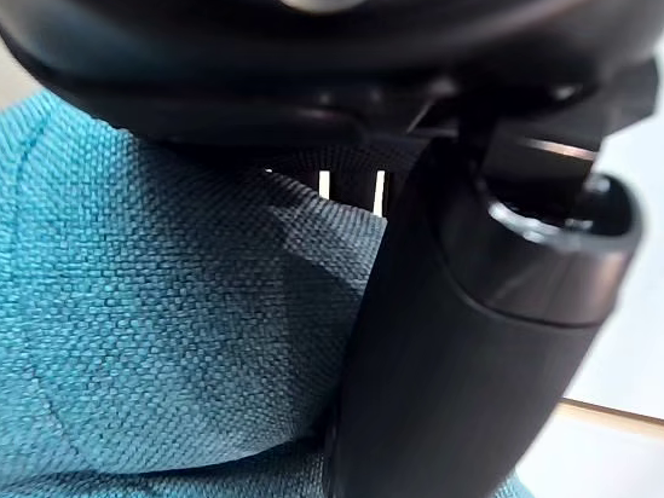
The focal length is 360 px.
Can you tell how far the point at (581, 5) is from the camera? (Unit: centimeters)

That's 4.3 cm.

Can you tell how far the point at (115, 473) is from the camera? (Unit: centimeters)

That's 6.3 cm.

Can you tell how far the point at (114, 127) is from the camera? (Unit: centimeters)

That's 6.1 cm.

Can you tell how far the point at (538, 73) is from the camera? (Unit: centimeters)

That's 5.0 cm.

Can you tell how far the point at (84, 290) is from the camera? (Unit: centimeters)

That's 5.6 cm.

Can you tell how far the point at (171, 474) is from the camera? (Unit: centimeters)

That's 6.9 cm.

